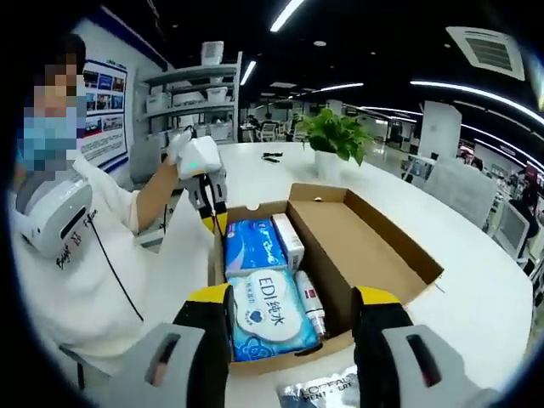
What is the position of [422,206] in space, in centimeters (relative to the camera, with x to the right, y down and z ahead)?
(60.0, -0.3, 61.4)

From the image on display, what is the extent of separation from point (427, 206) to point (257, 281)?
0.80m

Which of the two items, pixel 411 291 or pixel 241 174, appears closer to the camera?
pixel 411 291

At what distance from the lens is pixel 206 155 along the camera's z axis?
24.1 cm

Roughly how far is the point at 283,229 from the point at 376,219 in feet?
0.64

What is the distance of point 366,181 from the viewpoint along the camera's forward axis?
0.84 metres

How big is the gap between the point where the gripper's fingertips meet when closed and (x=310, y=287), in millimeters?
148

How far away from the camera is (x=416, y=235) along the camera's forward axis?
43.1 centimetres

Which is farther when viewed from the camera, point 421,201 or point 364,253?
point 421,201

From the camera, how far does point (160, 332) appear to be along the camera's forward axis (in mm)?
47

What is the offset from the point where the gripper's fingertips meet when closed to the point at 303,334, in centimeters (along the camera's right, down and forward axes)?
(0.9, 9.0, 3.9)

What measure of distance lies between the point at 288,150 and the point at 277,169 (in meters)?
0.60

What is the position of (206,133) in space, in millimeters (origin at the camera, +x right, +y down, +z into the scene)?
(-1136, -1078, 2234)

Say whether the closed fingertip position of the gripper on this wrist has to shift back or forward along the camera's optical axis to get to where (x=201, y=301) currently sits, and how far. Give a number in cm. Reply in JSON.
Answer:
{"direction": "back", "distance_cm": 4.8}

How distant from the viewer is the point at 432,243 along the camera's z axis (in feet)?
1.29

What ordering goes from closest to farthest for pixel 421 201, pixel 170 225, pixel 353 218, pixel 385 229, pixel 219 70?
pixel 385 229, pixel 353 218, pixel 170 225, pixel 421 201, pixel 219 70

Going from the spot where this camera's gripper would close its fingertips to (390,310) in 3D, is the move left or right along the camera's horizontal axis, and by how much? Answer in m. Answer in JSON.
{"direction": "right", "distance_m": 0.042}

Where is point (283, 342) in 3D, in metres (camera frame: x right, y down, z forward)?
(-0.002, 0.147, 0.155)

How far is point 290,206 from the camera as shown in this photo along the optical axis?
1.216 ft

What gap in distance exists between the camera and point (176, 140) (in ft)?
0.75

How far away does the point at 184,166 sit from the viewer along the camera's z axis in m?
0.23

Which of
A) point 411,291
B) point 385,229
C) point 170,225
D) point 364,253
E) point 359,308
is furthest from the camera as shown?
point 170,225

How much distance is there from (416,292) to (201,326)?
0.27 m

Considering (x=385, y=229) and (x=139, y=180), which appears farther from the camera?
(x=139, y=180)

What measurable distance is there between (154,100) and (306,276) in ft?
9.57

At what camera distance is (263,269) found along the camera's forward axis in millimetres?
257

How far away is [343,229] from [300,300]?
150mm
